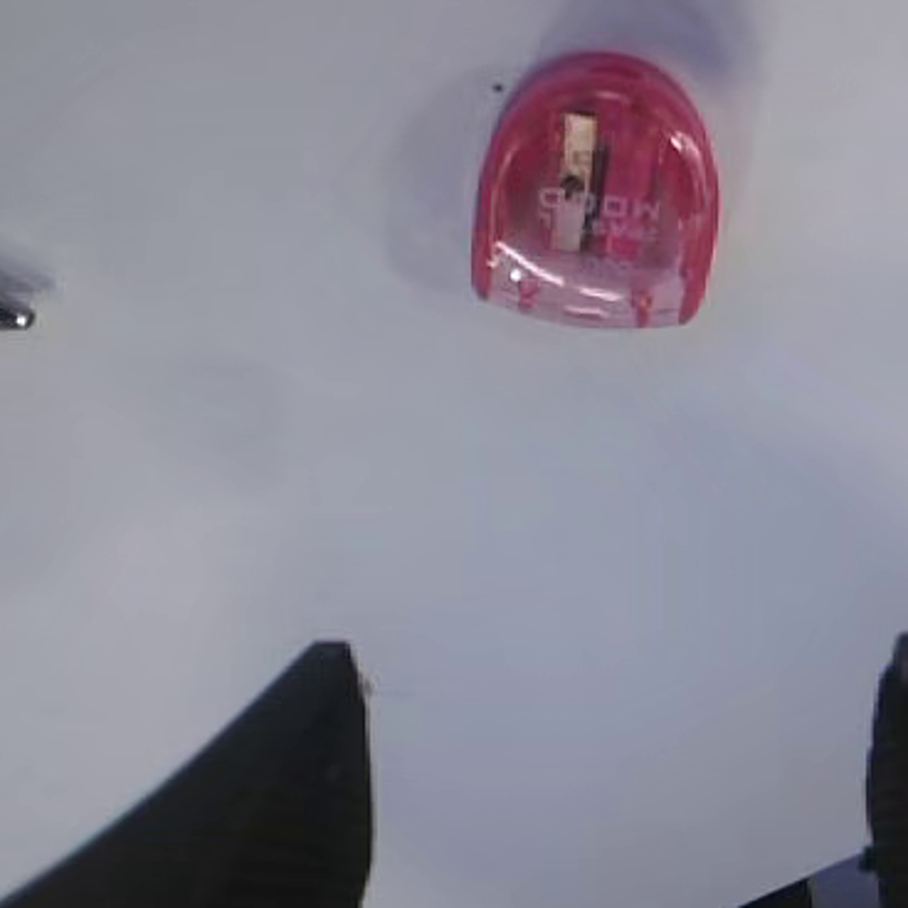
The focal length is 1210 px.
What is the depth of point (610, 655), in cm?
24.0
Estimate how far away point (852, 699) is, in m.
0.247
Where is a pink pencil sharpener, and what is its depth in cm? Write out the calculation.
Pixel: (600, 176)
Edge pixels: (586, 325), (613, 55)
Size in the image = √((613 − 586)² + (325 − 55)²) = 271 px
Actual size ≈ 4.0 cm
Distance from the camera = focal length × actual size / size in the image = 1210 × 4.0 / 271 = 17.9 cm
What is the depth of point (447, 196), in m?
0.194
